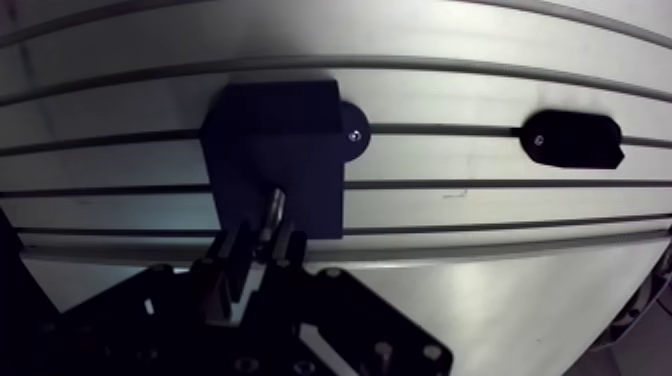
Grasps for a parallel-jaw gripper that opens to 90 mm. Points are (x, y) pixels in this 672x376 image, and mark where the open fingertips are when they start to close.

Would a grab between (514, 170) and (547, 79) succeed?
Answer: No

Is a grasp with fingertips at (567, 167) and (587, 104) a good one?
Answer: Yes

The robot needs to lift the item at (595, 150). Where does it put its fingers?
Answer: [[555, 176], [590, 96]]

